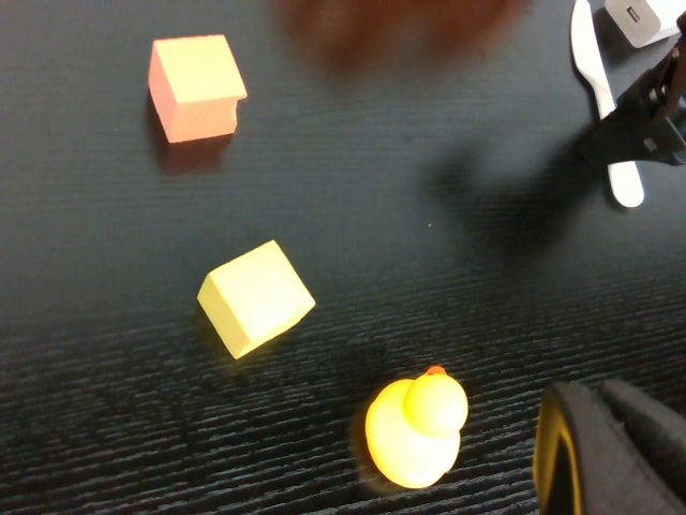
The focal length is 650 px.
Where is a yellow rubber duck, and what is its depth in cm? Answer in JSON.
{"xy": [415, 421], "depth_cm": 30.0}
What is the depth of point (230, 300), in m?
0.29
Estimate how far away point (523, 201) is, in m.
0.42
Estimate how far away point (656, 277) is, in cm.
42.9
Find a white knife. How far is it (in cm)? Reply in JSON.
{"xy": [625, 179], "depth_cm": 45.4}
